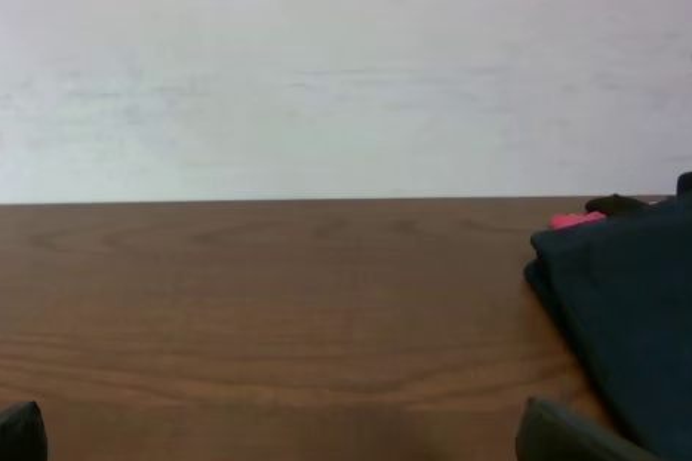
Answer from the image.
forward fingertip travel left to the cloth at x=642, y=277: 24 cm
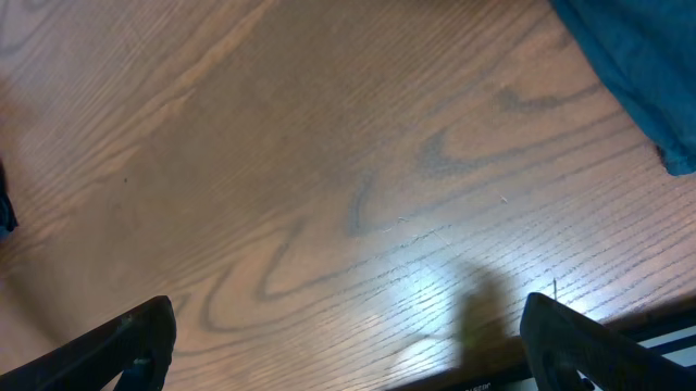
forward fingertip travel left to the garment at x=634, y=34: 18 cm
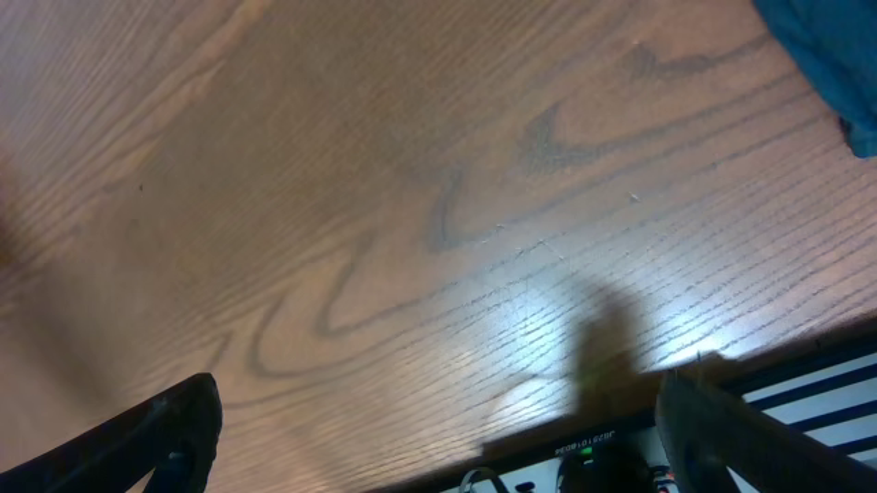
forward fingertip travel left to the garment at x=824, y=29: 17 cm
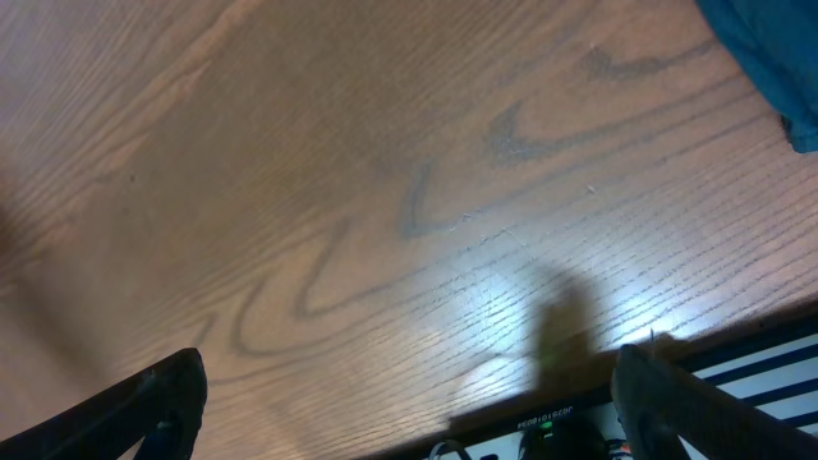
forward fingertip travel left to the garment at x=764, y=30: 17 cm
